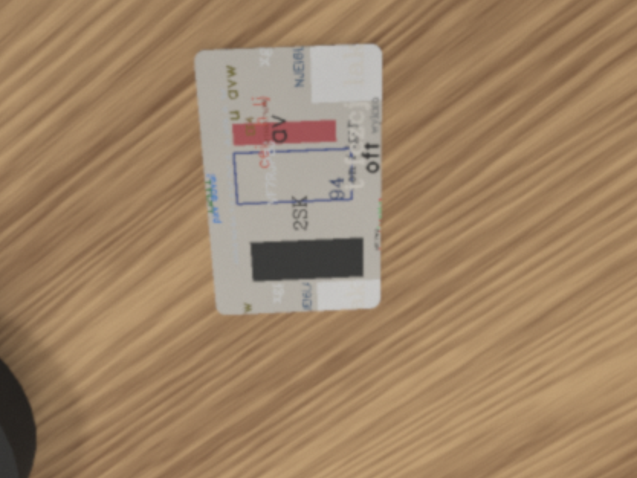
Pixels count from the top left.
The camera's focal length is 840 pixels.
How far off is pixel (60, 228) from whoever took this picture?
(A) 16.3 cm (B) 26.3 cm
(B)
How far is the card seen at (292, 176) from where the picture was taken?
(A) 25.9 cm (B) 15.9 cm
(A)
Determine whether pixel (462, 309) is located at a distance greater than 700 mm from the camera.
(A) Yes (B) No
(B)
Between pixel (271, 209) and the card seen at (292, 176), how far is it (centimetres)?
1.3 cm
